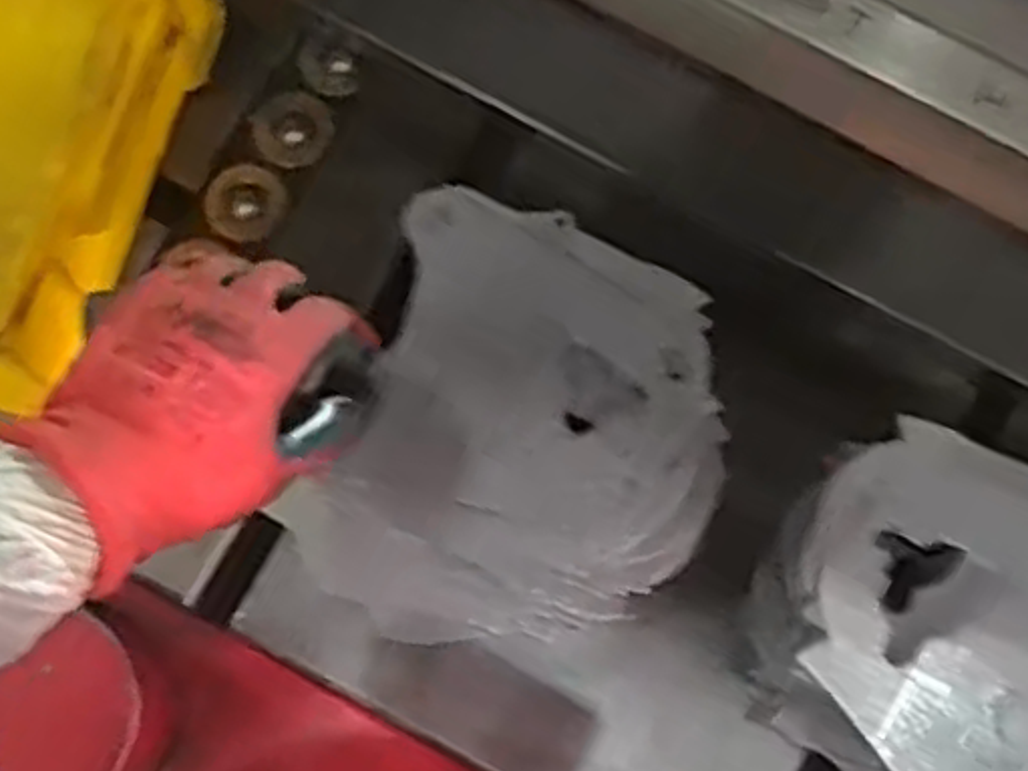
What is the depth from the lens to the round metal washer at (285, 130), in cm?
64.3
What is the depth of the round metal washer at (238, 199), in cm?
63.3
